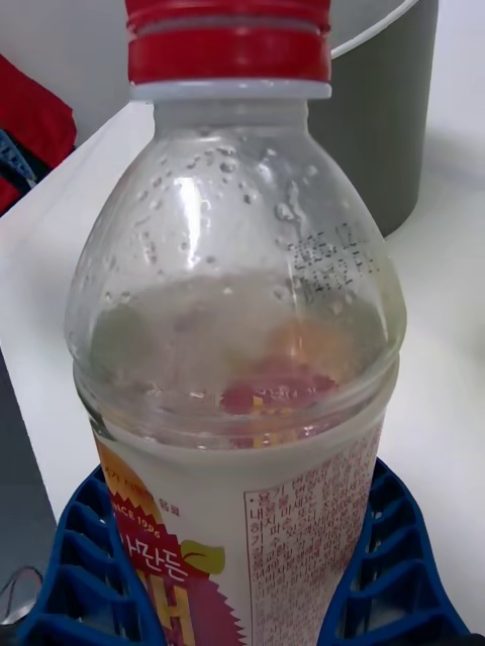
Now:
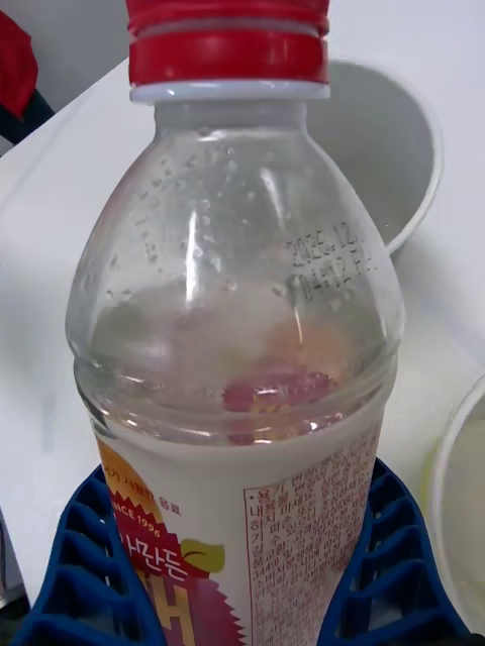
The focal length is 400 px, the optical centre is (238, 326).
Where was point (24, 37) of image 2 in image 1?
[66, 109]
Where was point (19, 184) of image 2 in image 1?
[60, 193]
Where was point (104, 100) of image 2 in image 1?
[134, 117]
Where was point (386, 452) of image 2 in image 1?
[458, 331]
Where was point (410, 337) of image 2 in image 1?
[460, 220]
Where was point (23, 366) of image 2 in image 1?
[61, 334]
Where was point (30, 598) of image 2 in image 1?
hidden
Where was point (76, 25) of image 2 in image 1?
[110, 95]
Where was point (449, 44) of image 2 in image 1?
out of view
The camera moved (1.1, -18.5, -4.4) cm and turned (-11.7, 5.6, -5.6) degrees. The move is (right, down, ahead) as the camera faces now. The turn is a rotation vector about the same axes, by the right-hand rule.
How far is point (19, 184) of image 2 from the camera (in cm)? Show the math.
Match in image 1: (60, 193)
Lens distortion: small
Corrected for the turn = (60, 193) rotated by (11.7, -5.6, 5.6) degrees = (9, 62)
Shift in y = 62 - 184 = -122 px
Pixels from centre = 62 - 326 = -264 px
Depth = (focal length * move down - pixels from centre * move ahead) / shift = (400 * (-18.5) - (-264) * (-4.4)) / (-122) = (-7400 - 1161.6) / (-122) = -8561.6 / (-122) = 70.2 cm
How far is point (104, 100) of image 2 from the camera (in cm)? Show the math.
Match in image 1: (134, 117)
Lens distortion: small
Corrected for the turn = (134, 117) rotated by (11.7, -5.6, 5.6) degrees = (101, -24)
Shift in y = -24 - 100 = -124 px
Pixels from centre = -24 - 326 = -350 px
Depth = (focal length * move down - pixels from centre * move ahead) / shift = (400 * (-18.5) - (-350) * (-4.4)) / (-124) = (-7400 - 1540) / (-124) = -8940 / (-124) = 72.1 cm
